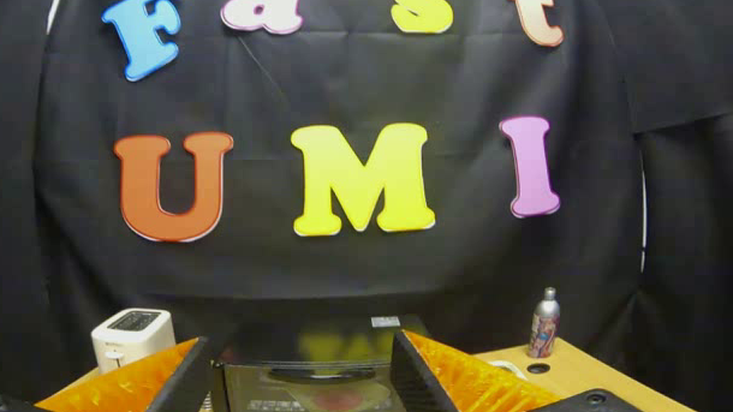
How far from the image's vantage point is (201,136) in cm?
82.3

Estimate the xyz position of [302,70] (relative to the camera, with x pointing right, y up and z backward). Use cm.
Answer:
(-15.1, 37.9, -88.1)

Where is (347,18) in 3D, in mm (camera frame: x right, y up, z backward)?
(-33, 560, -905)

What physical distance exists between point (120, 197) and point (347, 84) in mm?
645

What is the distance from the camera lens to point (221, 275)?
0.799m

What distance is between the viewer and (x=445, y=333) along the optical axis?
87.9 cm

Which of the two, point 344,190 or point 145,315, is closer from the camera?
point 145,315

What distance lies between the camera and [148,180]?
793 mm

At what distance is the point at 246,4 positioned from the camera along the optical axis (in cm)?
85.9

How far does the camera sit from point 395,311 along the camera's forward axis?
85.0cm

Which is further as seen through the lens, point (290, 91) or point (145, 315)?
point (290, 91)

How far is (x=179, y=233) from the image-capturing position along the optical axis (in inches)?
31.50

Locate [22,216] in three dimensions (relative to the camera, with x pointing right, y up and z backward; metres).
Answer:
(-0.798, -0.050, -0.634)

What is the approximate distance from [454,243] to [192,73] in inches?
31.29

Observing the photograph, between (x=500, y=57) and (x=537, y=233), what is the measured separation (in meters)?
0.541

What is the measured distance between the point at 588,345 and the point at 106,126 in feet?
4.758

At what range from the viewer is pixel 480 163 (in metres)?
0.906

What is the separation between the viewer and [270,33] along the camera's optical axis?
869mm

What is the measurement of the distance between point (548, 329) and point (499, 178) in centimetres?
42.1

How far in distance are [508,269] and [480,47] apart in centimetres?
66.9
